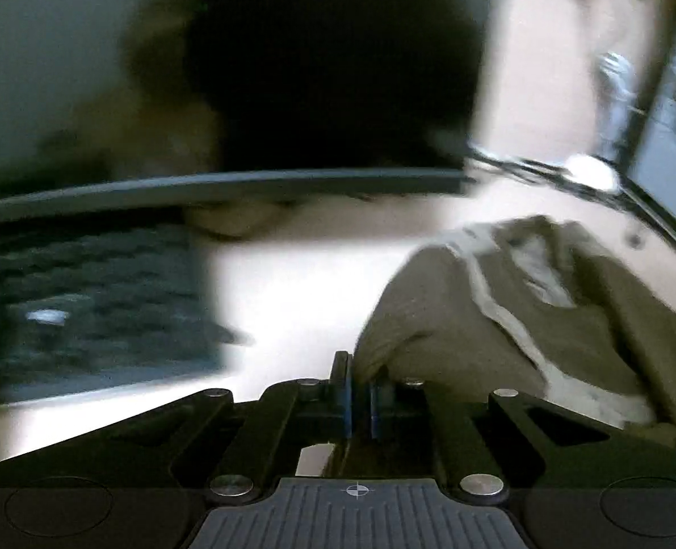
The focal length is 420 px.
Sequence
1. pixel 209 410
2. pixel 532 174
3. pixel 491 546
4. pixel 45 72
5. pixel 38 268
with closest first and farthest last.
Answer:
pixel 491 546, pixel 209 410, pixel 45 72, pixel 38 268, pixel 532 174

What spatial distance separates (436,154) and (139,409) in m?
0.237

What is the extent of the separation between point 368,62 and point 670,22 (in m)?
0.497

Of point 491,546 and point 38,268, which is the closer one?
point 491,546

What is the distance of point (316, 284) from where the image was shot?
12.10 inches

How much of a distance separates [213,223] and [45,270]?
15.2 cm

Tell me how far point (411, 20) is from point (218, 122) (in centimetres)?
12.2

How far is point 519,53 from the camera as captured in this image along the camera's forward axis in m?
0.437

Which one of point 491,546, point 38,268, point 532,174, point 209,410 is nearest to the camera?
point 491,546

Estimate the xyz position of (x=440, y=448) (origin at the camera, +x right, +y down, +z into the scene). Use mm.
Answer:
(18, 32, 70)

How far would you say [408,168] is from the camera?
0.824 feet

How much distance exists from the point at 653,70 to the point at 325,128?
51.7cm

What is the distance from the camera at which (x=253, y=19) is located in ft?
0.599

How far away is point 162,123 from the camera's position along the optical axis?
0.665ft

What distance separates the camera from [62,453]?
60mm

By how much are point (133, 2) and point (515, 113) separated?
481mm

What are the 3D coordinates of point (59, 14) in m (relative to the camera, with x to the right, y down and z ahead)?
(-0.151, -0.135, 0.152)

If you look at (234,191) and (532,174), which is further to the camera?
(532,174)

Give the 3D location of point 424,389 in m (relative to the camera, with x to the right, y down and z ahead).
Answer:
(0.021, 0.028, 0.099)

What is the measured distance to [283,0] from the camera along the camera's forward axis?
0.590ft

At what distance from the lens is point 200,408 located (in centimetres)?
8.5

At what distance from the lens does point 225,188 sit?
22.5 cm

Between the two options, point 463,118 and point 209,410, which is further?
point 463,118
